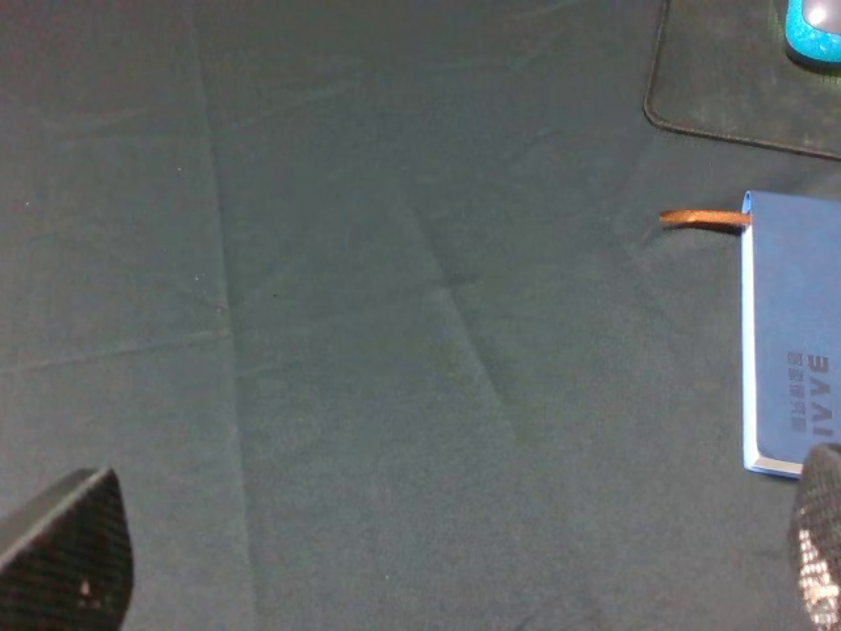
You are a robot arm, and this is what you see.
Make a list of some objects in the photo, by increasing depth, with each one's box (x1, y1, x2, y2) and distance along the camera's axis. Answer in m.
- blue notebook: [662, 191, 841, 477], 0.412 m
- black mouse pad: [644, 0, 841, 159], 0.500 m

